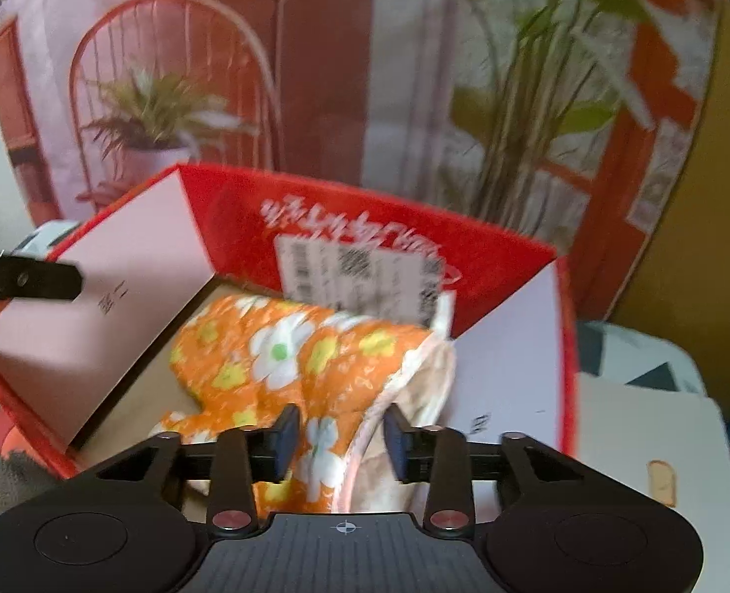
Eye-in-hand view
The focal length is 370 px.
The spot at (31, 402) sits 6.3 inches from the camera.
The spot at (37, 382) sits 6.5 inches from the camera.
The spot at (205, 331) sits 9.4 inches from the camera.
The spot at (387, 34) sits 12.7 inches from the camera.
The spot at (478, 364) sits 8.8 inches from the camera.
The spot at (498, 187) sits 16.1 inches from the camera.
